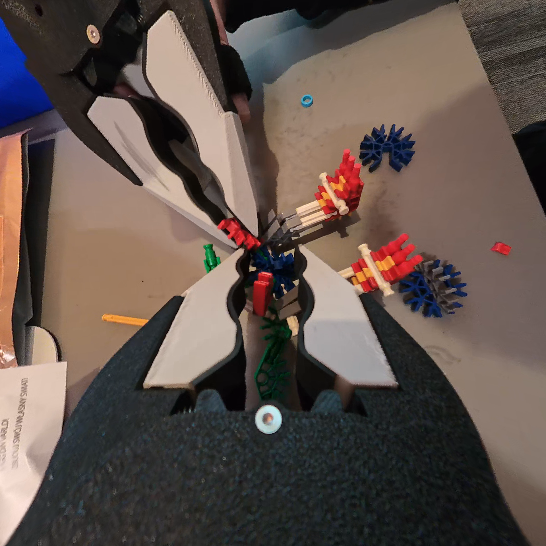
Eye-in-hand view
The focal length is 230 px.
How far is pixel (165, 8) from me, looking through this camera? around 0.094 meters
Measured from the camera, is pixel (193, 88) farther than pixel (514, 319)? True or false? false
What is the depth value of pixel (57, 144)? around 0.228 meters
in the picture how much farther away pixel (127, 324) is than pixel (465, 515) around 0.148 meters
